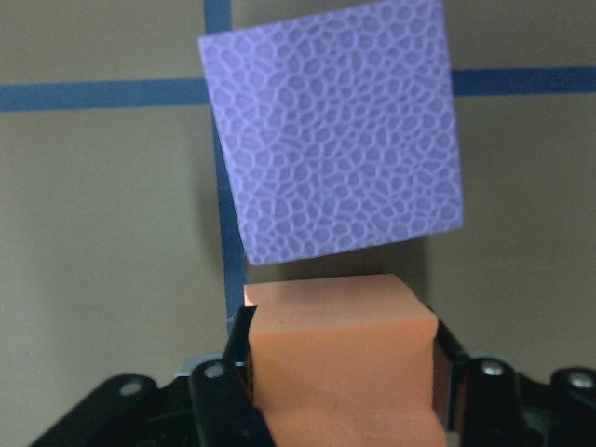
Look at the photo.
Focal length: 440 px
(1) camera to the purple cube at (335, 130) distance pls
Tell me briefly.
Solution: Depth: 109 mm.
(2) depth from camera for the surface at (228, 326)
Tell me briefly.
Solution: It's 192 mm away.
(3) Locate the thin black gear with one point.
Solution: I don't see a thin black gear.
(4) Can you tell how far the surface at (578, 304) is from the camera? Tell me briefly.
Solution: Depth: 194 mm.
